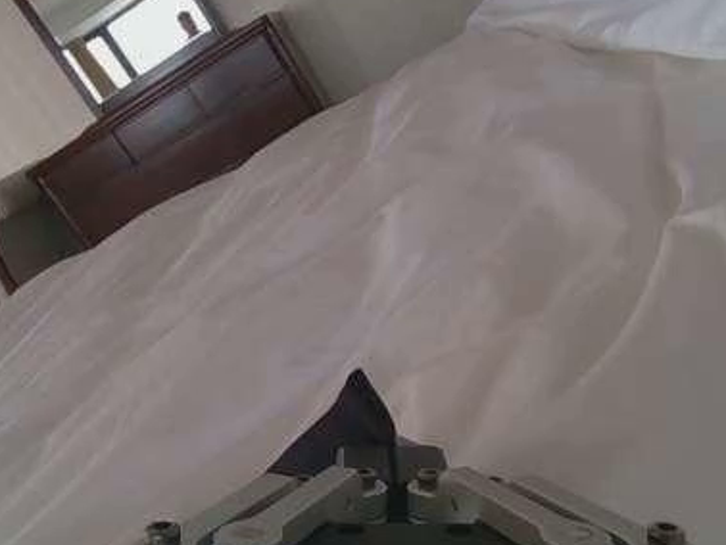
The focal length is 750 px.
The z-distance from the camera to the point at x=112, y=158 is 293.5cm.
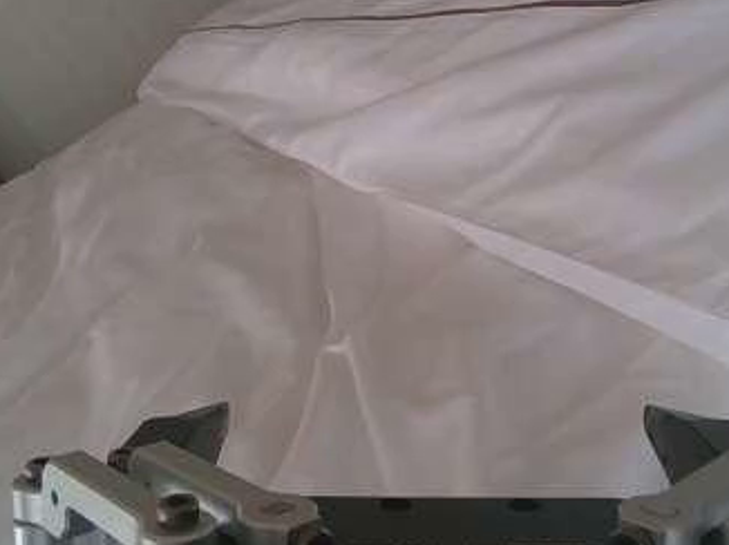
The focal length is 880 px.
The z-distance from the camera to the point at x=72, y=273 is 89.4cm.
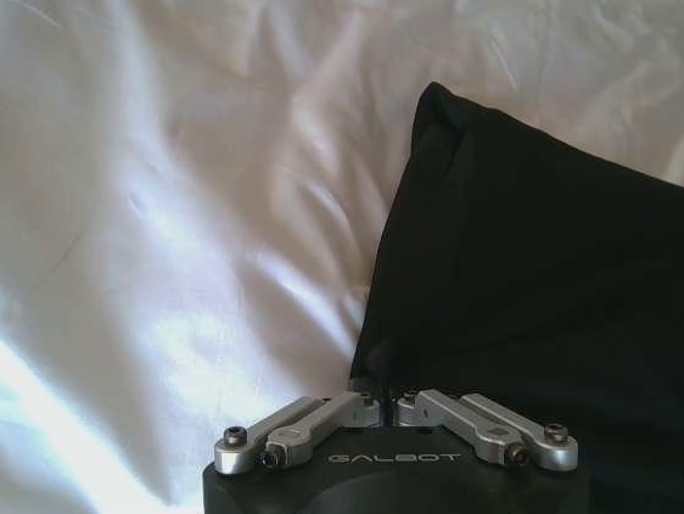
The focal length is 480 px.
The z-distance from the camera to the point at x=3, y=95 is 22.4cm.
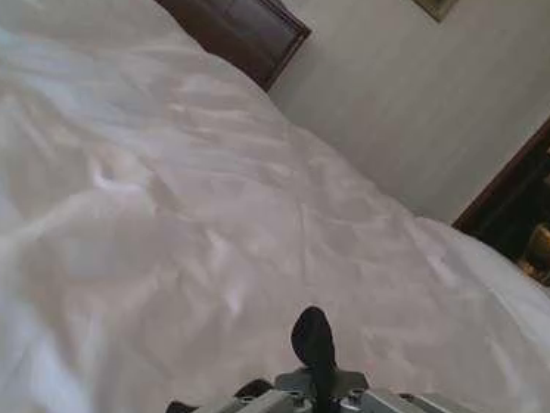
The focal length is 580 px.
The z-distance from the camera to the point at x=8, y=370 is 22.5cm.
